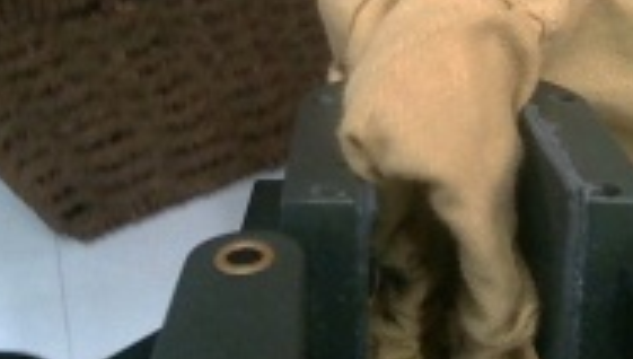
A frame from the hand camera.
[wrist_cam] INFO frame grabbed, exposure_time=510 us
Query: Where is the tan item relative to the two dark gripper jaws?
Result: between the jaws
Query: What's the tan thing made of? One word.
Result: fabric
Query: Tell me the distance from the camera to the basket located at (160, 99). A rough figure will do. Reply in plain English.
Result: The distance from the camera to the basket located at (160, 99) is 25 centimetres.
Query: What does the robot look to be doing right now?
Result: picking up some cloth
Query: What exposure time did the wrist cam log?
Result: 510 us
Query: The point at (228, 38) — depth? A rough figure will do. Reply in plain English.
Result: Relative to the camera, the point at (228, 38) sits at a depth of 23 centimetres.
